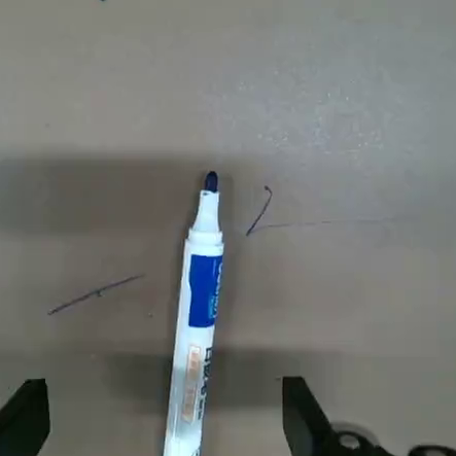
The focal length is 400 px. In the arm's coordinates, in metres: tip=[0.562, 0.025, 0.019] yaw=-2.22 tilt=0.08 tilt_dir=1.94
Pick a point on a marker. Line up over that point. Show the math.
Marker: pixel (204, 244)
Going straight down, the gripper lands at: (170, 374)
Gap right in the image ≈ 0.014 m
Gap up in the image ≈ 0.053 m
Image right, in the arm's axes = (cos(yaw), sin(yaw)) = (cos(-2.22), sin(-2.22)) = (-0.605, -0.797)
Image up, in the arm's axes = (-sin(yaw), cos(yaw)) = (0.797, -0.605)
Move = gap right × image right + gap up × image up = 0.014 × (-0.605, -0.797) + 0.053 × (0.797, -0.605) = (0.034, -0.043) m
New position = tip + move = (0.562, 0.025) + (0.034, -0.043) = (0.596, -0.018) m
Length of the move = √(0.034² + (-0.043)²) = 0.055 m
Already lined up (within 0.02 m)? 0.055 ≥ 0.02, so no
